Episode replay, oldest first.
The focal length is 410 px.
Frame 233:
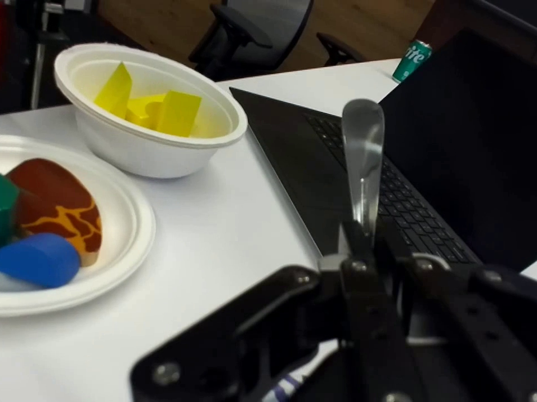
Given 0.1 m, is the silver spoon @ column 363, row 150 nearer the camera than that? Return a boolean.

false

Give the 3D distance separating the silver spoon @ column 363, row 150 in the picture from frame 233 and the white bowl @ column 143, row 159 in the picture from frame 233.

Around 0.199 m, point to point.

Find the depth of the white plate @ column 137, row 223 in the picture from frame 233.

About 0.288 m from the camera.

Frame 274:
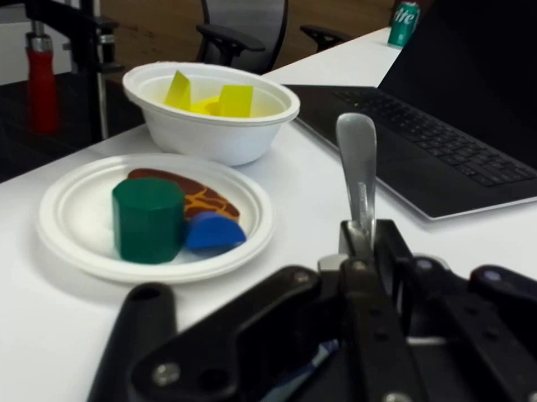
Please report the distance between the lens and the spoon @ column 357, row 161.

About 0.178 m.

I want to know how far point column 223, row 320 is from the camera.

It's roughly 0.102 m from the lens.

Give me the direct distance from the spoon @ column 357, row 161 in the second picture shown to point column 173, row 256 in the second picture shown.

It's about 0.132 m.

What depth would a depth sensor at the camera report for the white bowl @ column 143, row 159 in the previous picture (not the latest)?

The white bowl @ column 143, row 159 in the previous picture (not the latest) sits about 0.321 m away.

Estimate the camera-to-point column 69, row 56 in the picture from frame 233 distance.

Close to 0.332 m.

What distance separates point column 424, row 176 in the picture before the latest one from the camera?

Looks like 0.555 m.

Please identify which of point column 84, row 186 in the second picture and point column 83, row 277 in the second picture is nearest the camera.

Point column 83, row 277 in the second picture, it seems.

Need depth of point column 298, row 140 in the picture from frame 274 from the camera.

0.457 m or so.

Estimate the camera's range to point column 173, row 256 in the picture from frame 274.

0.253 m from the camera.

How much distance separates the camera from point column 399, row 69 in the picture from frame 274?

0.664 m or so.

